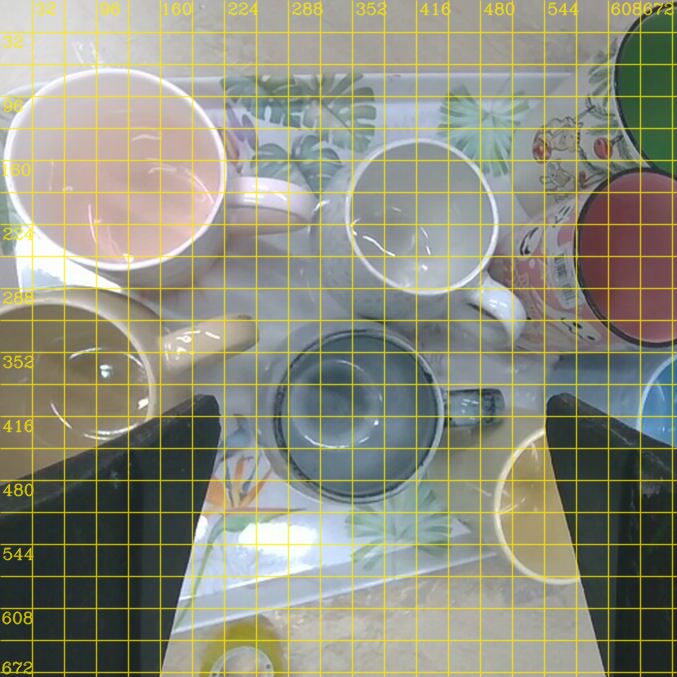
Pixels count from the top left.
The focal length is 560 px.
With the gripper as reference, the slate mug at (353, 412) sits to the left.
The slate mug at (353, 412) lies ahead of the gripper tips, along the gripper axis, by 0.10 m.
